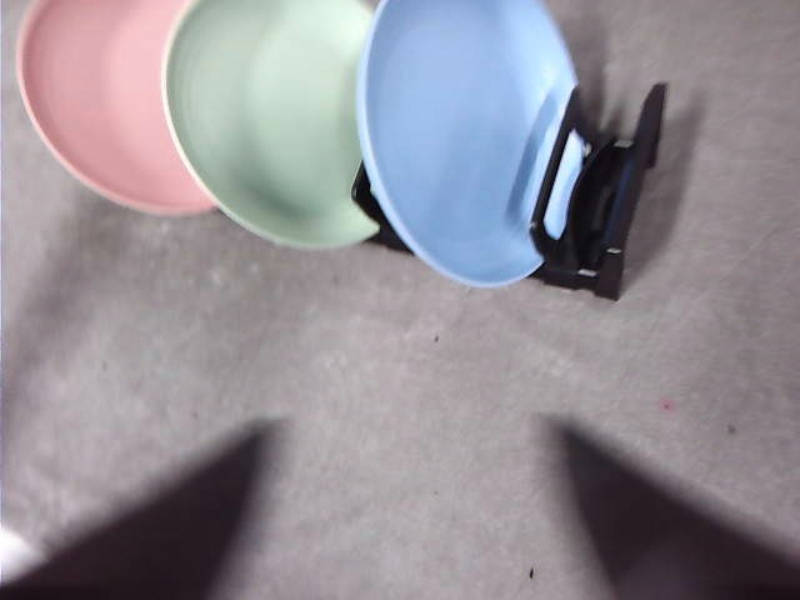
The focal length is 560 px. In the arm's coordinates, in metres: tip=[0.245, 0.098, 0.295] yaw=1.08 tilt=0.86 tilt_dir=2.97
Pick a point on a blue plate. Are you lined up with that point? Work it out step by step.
Blue plate: at (468, 81)
Going straight down, the gripper lands at: (556, 517)
Error right in the image ≈ -0.016 m
Error up in the image ≈ 0.253 m
Image right, in the arm's axes = (cos(yaw), sin(yaw)) = (cos(1.08), sin(1.08)) = (0.471, 0.882)
Image up, in the arm's axes = (-sin(yaw), cos(yaw)) = (-0.882, 0.471)
Move = error right × image right + error up × image up = -0.016 × (0.471, 0.882) + 0.253 × (-0.882, 0.471) = (-0.231, 0.105) m
Target = tip + move = (0.245, 0.098) + (-0.231, 0.105) = (0.014, 0.203) m
Distance to move = √((-0.231)² + 0.105²) = 0.254 m
Lined up (within 0.02 m)? 0.254 ≥ 0.02, so no
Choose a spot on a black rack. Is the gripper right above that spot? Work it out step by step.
Black rack: at (584, 259)
Going straight down, the gripper lands at: (556, 517)
Error right in the image ≈ 0.038 m
Error up in the image ≈ 0.163 m
Image right, in the arm's axes = (cos(yaw), sin(yaw)) = (cos(1.08), sin(1.08)) = (0.471, 0.882)
Image up, in the arm's axes = (-sin(yaw), cos(yaw)) = (-0.882, 0.471)
Move = error right × image right + error up × image up = 0.038 × (0.471, 0.882) + 0.163 × (-0.882, 0.471) = (-0.126, 0.110) m
Target = tip + move = (0.245, 0.098) + (-0.126, 0.110) = (0.119, 0.208) m
Distance to move = √((-0.126)² + 0.110²) = 0.167 m
Lined up (within 0.02 m)? 0.167 ≥ 0.02, so no
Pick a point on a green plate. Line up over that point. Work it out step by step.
Green plate: at (259, 71)
Going straight down, the gripper lands at: (556, 517)
Error right in the image ≈ -0.164 m
Error up in the image ≈ 0.294 m
Image right, in the arm's axes = (cos(yaw), sin(yaw)) = (cos(1.08), sin(1.08)) = (0.471, 0.882)
Image up, in the arm's axes = (-sin(yaw), cos(yaw)) = (-0.882, 0.471)
Move = error right × image right + error up × image up = -0.164 × (0.471, 0.882) + 0.294 × (-0.882, 0.471) = (-0.337, -0.006) m
Target = tip + move = (0.245, 0.098) + (-0.337, -0.006) = (-0.092, 0.092) m
Distance to move = √((-0.337)² + (-0.006)²) = 0.337 m
Lined up to begin with (within 0.02 m)? 0.337 ≥ 0.02, so no
